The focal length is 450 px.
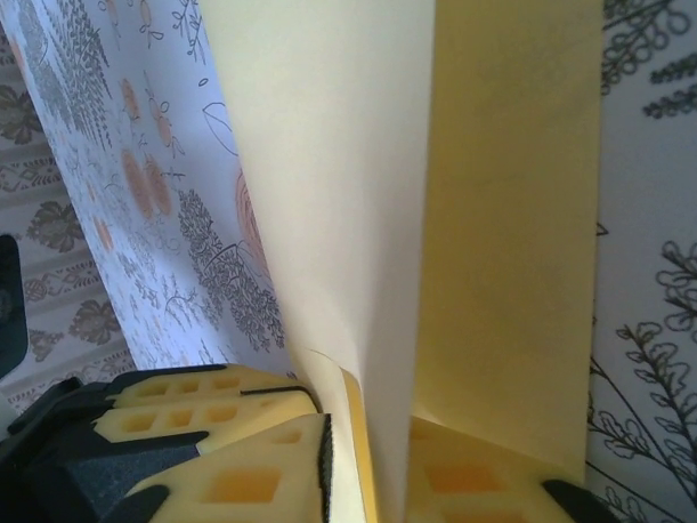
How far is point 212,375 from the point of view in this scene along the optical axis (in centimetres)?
15.8

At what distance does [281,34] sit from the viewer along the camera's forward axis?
0.288 feet

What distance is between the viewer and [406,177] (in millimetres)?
76

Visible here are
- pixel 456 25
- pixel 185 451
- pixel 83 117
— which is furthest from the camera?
pixel 83 117

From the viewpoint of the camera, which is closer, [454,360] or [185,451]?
[454,360]

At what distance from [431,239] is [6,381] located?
2.223 ft

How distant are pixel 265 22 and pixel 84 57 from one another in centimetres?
20.0

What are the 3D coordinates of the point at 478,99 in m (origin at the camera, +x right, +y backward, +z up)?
(0.018, -0.061, 0.022)

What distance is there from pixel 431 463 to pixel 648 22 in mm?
64

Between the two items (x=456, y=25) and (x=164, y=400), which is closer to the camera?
(x=456, y=25)

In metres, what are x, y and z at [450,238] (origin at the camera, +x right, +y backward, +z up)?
(0.017, -0.074, 0.004)

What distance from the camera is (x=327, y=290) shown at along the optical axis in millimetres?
113

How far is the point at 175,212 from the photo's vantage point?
20.4cm

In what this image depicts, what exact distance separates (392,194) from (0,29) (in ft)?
2.111

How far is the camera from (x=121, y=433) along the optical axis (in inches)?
4.86

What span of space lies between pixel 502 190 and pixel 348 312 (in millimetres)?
55

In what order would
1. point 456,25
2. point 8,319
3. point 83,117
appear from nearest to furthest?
1. point 456,25
2. point 8,319
3. point 83,117

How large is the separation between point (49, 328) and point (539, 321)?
66.8 cm

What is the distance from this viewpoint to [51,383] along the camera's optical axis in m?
0.590

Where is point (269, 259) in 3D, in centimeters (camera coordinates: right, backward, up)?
(-2.4, -13.3, 0.1)

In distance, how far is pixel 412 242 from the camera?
81 millimetres

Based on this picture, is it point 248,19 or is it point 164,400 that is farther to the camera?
point 164,400

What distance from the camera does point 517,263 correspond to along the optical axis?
66 millimetres
